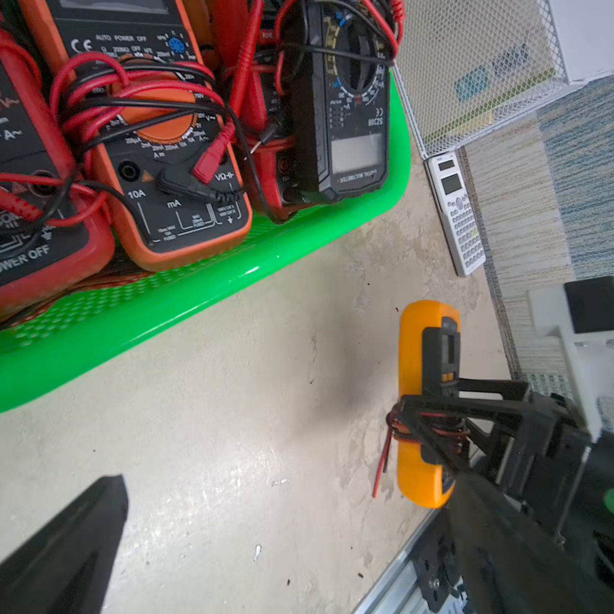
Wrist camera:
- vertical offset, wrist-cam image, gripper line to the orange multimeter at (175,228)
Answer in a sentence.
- Offset is 3.7 centimeters up.
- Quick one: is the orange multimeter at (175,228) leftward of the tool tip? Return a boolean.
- True
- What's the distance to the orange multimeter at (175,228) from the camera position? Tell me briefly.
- Somewhere near 18.0 centimeters.
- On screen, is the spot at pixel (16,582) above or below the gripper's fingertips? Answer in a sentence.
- The spot at pixel (16,582) appears below the gripper's fingertips in the camera image.
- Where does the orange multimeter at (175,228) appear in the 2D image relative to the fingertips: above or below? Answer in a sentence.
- In the 2D image, the orange multimeter at (175,228) is above the fingertips.
